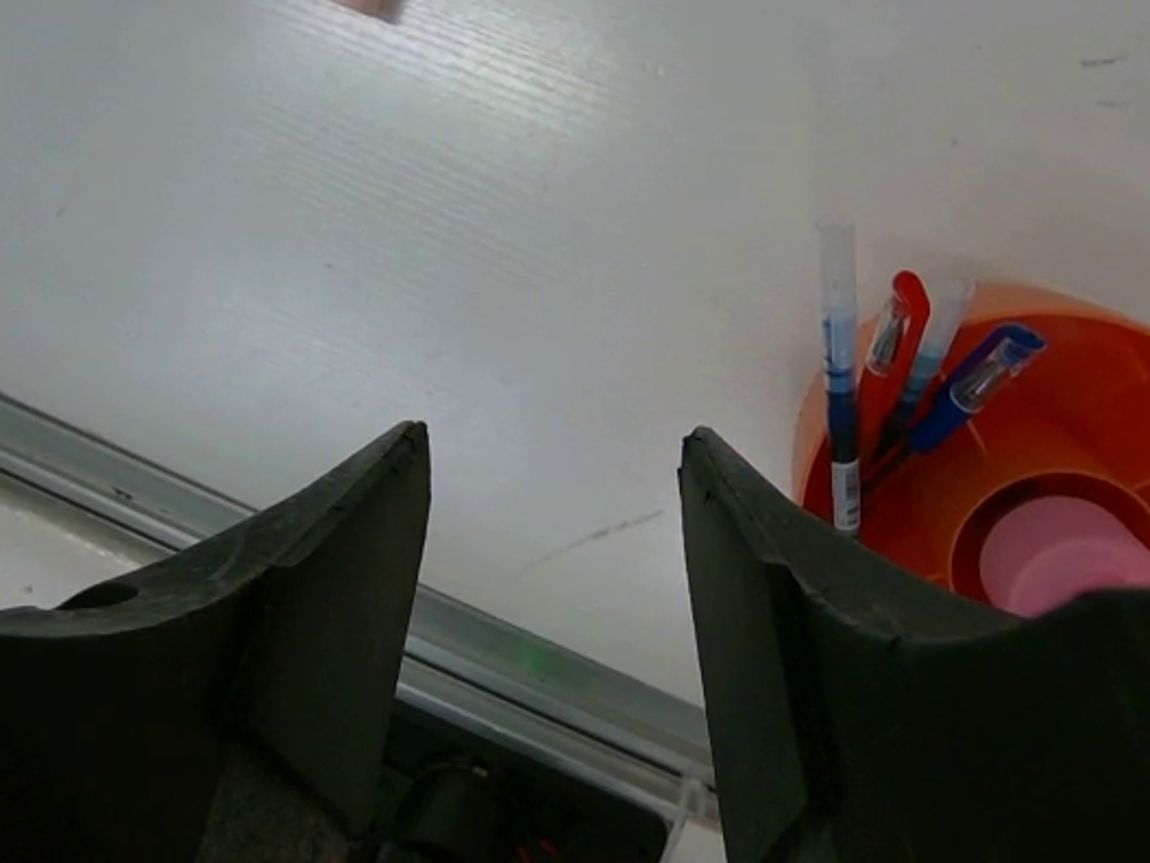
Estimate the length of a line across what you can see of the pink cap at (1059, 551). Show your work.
Actual span ≈ 3.9 cm
Opposite edges: (981, 569), (1130, 536)
Apparent span = sqrt((1130 - 981)^2 + (569 - 536)^2) = 153 px
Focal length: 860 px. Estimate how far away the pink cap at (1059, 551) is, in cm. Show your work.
Depth = focal length * actual span / apparent span = 860 * 3.9 / 153 = 21.9 cm
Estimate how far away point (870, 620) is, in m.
0.067
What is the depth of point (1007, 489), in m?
0.258
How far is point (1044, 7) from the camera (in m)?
0.328
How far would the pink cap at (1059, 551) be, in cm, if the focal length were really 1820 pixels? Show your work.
Depth = focal length * actual span / apparent span = 1820 * 3.9 / 153 = 46.4 cm
